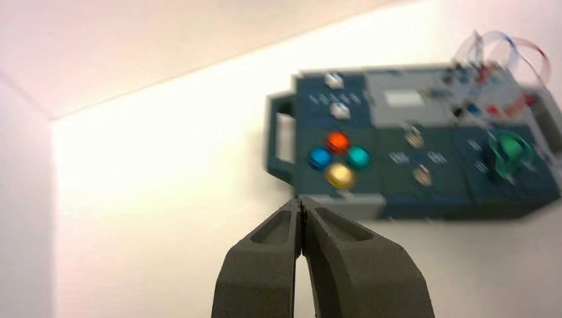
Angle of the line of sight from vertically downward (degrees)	29
